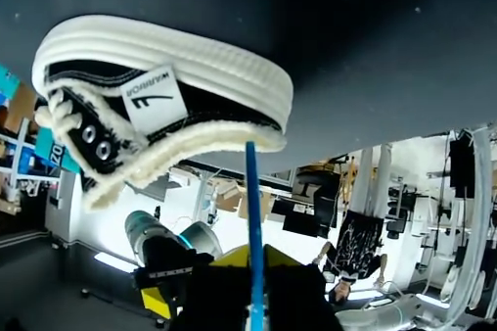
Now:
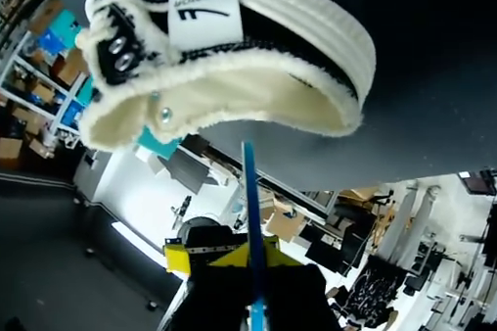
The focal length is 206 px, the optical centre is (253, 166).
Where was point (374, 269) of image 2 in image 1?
[353, 224]
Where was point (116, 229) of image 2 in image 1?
[101, 261]
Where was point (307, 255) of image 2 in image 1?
[284, 228]
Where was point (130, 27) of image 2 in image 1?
[94, 116]
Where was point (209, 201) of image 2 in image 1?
[178, 205]
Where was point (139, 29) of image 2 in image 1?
[104, 118]
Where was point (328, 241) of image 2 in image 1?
[300, 210]
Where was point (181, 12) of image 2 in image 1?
[134, 101]
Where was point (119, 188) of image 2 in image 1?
[90, 219]
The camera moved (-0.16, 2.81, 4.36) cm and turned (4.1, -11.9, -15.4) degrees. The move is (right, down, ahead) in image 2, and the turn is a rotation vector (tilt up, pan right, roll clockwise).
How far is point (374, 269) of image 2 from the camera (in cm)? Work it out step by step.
Match in image 1: (353, 224)
Lens distortion: too large to triangulate
Depth ~ 134.0 cm
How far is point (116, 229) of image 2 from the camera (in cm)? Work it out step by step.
Match in image 1: (101, 261)
Lens distortion: too large to triangulate
Depth ~ 365.0 cm
